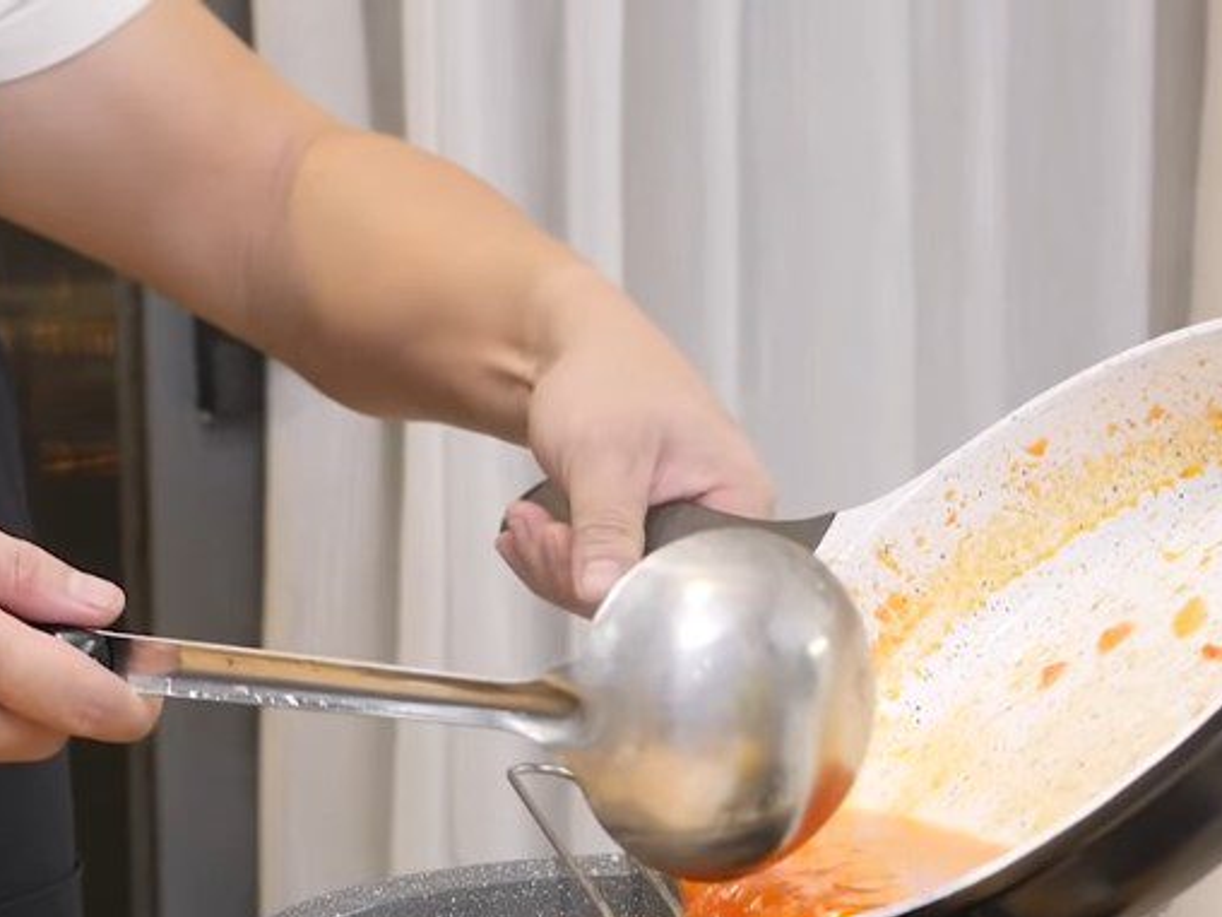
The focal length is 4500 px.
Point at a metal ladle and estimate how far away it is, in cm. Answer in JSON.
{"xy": [638, 701], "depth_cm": 129.1}
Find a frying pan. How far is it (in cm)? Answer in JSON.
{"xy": [1119, 629], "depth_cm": 144.6}
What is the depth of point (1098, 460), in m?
1.47
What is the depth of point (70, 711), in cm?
131.3
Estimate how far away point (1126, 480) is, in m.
1.46
